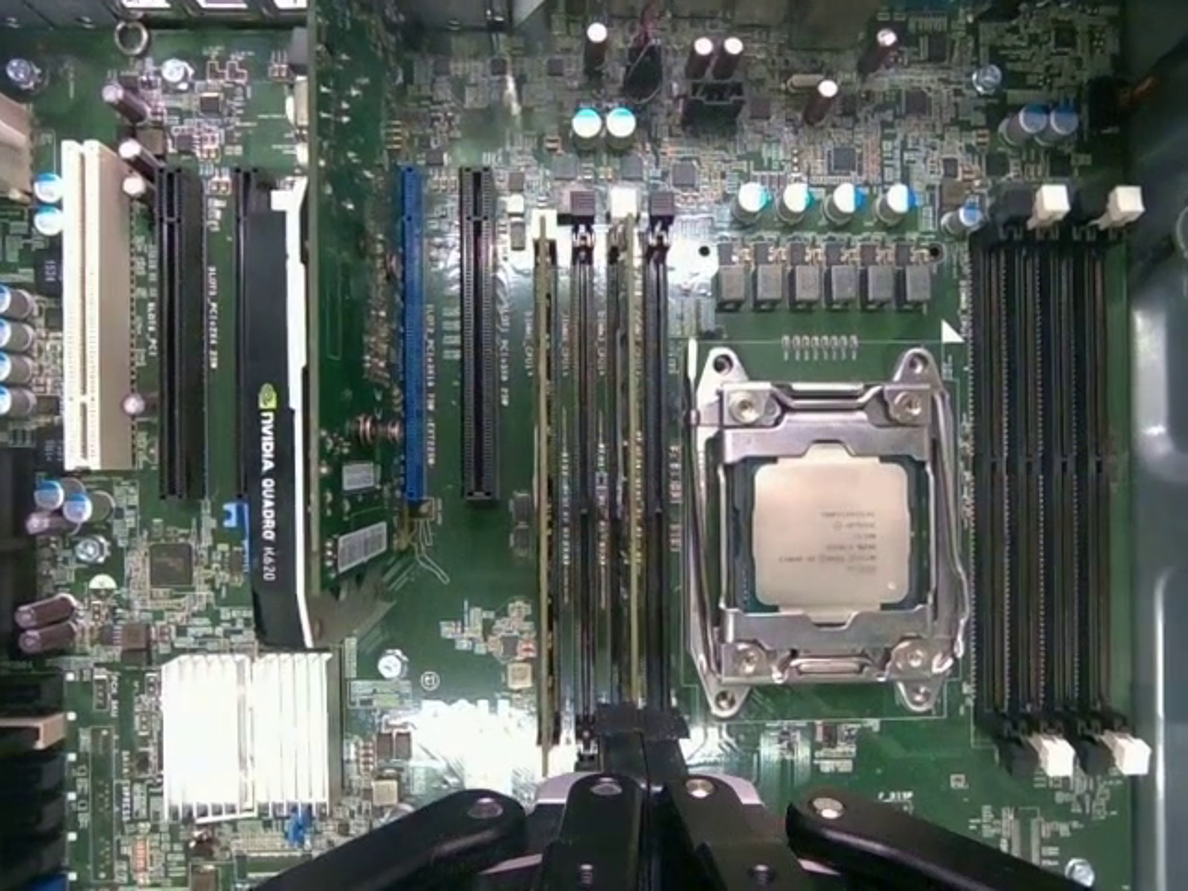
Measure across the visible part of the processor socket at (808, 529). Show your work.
True size ≈ 7.6 cm
Edge pixels: (685, 529), (958, 529)
Apparent size = 958 − 685 = 273 px
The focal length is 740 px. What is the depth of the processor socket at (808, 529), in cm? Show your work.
Depth = focal length × true size / apparent size = 740 × 7.6 / 273 = 20.6 cm
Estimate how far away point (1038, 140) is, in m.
0.208
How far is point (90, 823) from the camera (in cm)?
20.2
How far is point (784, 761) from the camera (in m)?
0.207
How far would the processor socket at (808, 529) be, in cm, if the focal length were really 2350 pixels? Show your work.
Depth = focal length × true size / apparent size = 2350 × 7.6 / 273 = 65.4 cm
